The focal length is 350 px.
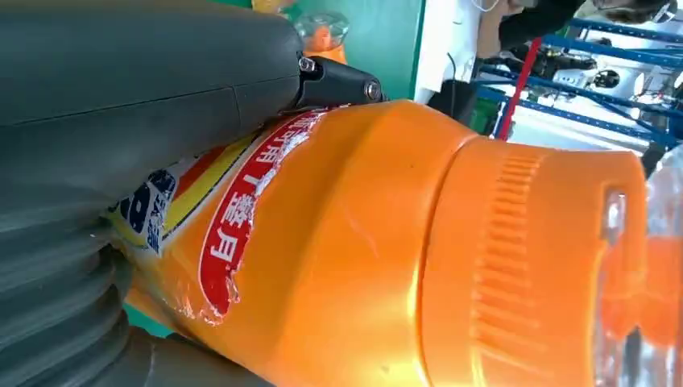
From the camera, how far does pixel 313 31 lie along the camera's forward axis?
0.376m
